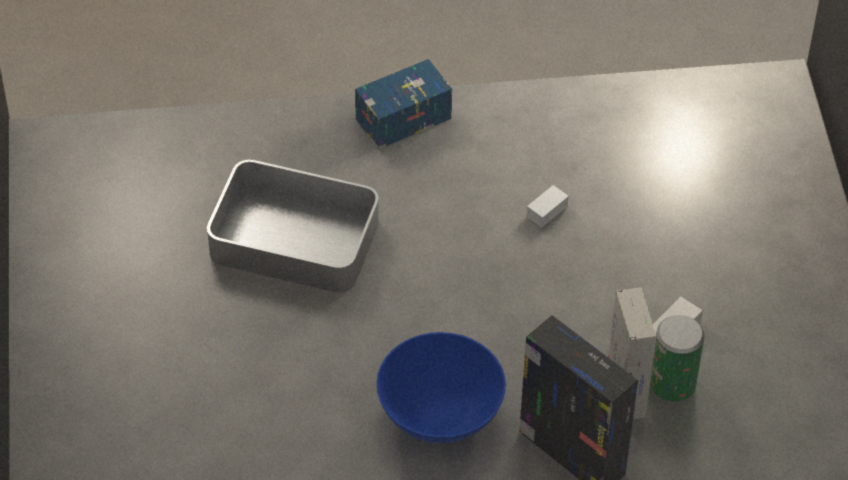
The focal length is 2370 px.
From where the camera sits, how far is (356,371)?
3354 mm

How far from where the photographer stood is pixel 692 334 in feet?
10.66

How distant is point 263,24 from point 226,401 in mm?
1497

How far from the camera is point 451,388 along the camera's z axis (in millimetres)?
3331

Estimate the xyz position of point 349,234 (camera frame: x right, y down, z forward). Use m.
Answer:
(-0.110, -0.008, 3.509)

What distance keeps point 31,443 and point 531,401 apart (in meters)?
0.69

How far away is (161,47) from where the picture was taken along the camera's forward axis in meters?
4.62

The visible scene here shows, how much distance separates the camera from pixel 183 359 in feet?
11.04

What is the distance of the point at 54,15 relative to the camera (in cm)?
467.6

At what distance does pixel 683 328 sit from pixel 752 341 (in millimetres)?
182

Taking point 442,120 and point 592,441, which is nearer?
point 592,441

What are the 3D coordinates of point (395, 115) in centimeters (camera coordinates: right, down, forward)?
(-4.3, -18.8, 358.2)

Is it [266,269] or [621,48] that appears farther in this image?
[621,48]

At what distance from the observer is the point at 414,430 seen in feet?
10.53

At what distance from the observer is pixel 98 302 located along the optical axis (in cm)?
342.8

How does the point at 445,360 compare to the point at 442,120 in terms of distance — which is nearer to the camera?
the point at 445,360

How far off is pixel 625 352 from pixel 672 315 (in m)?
0.21

